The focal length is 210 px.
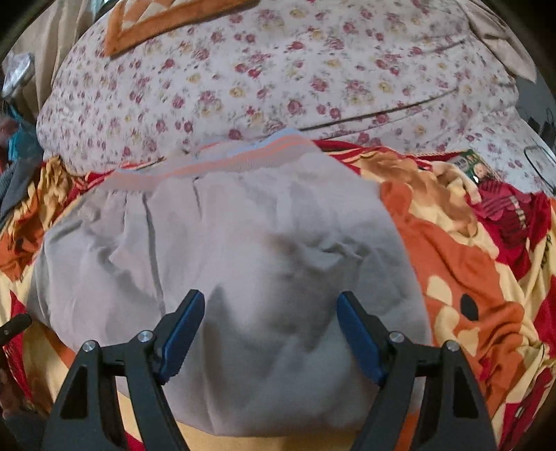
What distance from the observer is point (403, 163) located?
234 mm

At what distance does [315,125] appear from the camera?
1.016 ft

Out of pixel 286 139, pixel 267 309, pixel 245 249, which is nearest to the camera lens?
pixel 267 309

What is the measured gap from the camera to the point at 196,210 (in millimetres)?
182

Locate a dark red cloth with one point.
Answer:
[507,208]

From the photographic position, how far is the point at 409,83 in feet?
0.810

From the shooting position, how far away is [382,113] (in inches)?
11.06

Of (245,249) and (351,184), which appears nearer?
(245,249)

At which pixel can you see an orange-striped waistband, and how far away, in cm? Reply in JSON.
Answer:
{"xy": [222, 163], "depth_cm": 23.7}

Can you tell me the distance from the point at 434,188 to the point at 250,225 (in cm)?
22.7

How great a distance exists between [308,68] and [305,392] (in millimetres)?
421

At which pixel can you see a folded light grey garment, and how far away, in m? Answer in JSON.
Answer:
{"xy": [244, 249], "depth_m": 0.142}

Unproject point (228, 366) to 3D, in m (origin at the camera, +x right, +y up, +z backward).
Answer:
(-0.023, -0.072, -0.101)

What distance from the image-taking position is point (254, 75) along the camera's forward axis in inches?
11.52

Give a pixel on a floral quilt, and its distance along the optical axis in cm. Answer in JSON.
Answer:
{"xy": [278, 76], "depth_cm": 28.8}

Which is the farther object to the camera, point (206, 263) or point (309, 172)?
point (309, 172)

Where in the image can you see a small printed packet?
(475, 167)

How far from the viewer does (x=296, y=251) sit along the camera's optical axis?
0.444 feet

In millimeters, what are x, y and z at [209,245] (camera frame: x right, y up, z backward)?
(-45, -7, -156)

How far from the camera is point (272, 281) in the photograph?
126 mm

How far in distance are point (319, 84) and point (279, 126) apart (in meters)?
0.105

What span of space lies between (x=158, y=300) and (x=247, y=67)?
0.385m
